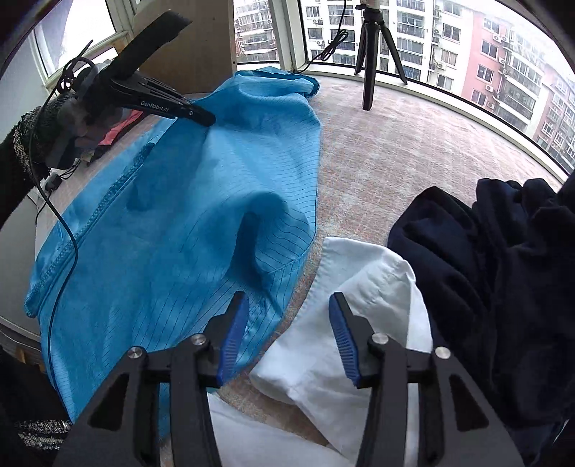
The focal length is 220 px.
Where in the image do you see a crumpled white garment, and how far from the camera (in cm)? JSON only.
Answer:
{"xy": [352, 287], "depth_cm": 11.9}

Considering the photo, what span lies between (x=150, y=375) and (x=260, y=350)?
8.0 centimetres

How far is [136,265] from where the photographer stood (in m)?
0.175

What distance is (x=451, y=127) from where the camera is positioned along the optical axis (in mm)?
258

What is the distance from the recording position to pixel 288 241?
148 mm

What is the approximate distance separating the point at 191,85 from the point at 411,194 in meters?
0.609

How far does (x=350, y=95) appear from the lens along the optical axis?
32.9cm

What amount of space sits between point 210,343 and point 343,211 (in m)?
0.153

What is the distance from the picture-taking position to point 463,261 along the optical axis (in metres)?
0.111

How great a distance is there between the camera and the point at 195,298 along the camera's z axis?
139 mm

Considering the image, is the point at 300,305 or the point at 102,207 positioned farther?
the point at 102,207

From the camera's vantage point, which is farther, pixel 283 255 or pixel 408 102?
pixel 408 102

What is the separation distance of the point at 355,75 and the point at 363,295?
1.530 feet

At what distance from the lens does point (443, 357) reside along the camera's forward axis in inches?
2.29

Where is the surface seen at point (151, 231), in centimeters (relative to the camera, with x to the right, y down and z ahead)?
(-13.9, -0.8, 19.4)

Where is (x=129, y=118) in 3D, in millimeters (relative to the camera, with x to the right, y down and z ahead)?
(-440, -335, 424)

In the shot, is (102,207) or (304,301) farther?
(102,207)

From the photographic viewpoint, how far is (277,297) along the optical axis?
5.48 inches
